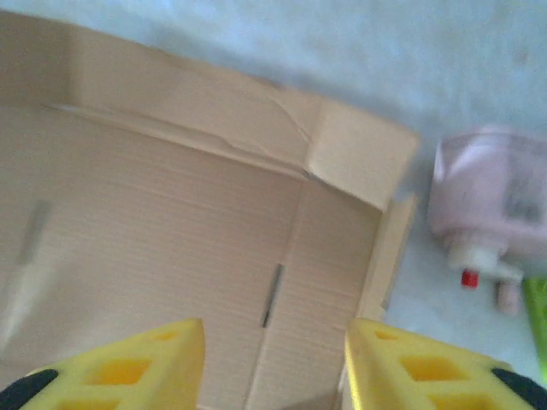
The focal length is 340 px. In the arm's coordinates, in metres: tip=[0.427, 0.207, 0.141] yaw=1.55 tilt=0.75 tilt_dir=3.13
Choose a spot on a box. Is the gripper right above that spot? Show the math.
Box: at (175, 188)
Going straight down, the gripper lands at: (276, 321)
Offset right in the image ≈ -0.070 m
Offset up in the image ≈ 0.089 m
Image right, in the arm's axes = (cos(yaw), sin(yaw)) = (cos(1.55), sin(1.55)) = (0.021, 1.000)
Image up, in the arm's axes = (-sin(yaw), cos(yaw)) = (-1.000, 0.021)
Move = offset right × image right + offset up × image up = -0.070 × (0.021, 1.000) + 0.089 × (-1.000, 0.021) = (-0.090, -0.068) m
Target = tip + move = (0.427, 0.207) + (-0.090, -0.068) = (0.337, 0.139) m
Distance to move = √((-0.090)² + (-0.068)²) = 0.113 m
Lined up (within 0.02 m)? 0.113 ≥ 0.02, so no
